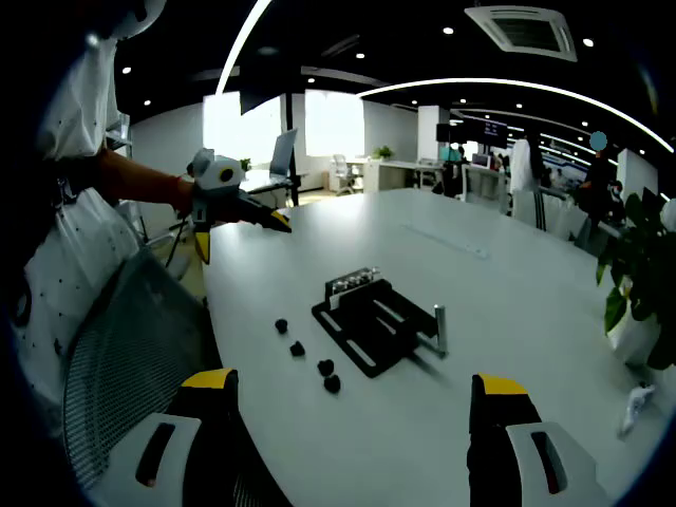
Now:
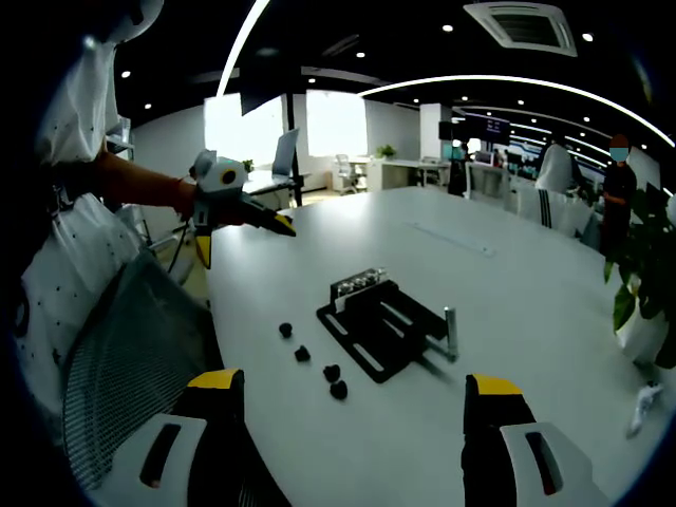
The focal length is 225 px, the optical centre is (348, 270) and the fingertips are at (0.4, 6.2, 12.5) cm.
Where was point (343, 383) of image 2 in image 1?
[337, 377]
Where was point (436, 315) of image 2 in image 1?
[427, 313]
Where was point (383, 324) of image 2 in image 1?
[376, 322]
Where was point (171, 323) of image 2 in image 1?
[169, 319]
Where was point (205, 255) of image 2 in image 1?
[204, 251]
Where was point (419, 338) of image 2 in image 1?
[411, 335]
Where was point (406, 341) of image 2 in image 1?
[397, 338]
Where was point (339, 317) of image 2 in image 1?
[333, 314]
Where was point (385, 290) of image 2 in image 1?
[378, 289]
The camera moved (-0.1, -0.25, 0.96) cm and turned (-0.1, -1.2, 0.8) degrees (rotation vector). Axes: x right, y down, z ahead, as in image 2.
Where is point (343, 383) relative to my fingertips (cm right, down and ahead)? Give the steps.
Match in image 1: (337, 377)
Lens distortion: small
Corrected for the turn = (337, 377) rotated by (0.1, 1.2, -0.8) degrees = (343, 377)
Disparity in y = 377 - 383 = -6 px, too small to triangulate
Depth by eye ≈ 21.7 cm
Right of the camera ≈ -0.6 cm
Down from the camera ≈ 12.0 cm
From the fingertips = (right, down, depth) - fingertips = (-0.6, 12.0, 21.7) - (0.4, 6.2, 12.5) = (-1.0, 5.8, 9.2) cm
Would closing now pinch that exact spot? no
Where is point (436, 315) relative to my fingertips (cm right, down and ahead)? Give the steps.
Match in image 1: (427, 313)
Lens distortion: small
Corrected for the turn = (427, 313) rotated by (0.1, 1.2, -0.8) degrees = (433, 312)
Disparity in x = 433 - 436 = -3 px, too small to triangulate
Depth by eye ≈ 31.0 cm
Right of the camera ≈ 13.0 cm
Down from the camera ≈ 6.7 cm
From the fingertips = (right, down, depth) - fingertips = (13.0, 6.7, 31.0) - (0.4, 6.2, 12.5) = (12.6, 0.5, 18.5) cm
Would closing now pinch that exact spot? no
